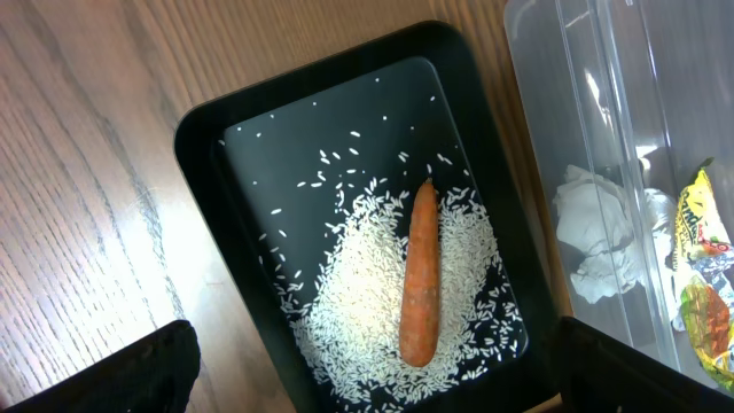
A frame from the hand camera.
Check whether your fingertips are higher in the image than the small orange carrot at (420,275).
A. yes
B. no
B
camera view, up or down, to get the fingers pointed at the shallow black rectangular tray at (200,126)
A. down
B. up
B
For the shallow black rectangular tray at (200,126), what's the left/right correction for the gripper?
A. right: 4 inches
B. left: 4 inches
B
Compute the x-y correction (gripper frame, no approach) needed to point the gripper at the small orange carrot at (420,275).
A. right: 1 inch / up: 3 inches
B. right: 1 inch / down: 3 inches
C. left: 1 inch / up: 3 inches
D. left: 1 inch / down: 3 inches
B
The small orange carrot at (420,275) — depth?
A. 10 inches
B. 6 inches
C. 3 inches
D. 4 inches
A
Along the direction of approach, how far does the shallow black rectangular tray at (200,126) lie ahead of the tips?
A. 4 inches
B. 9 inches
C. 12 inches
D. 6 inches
D
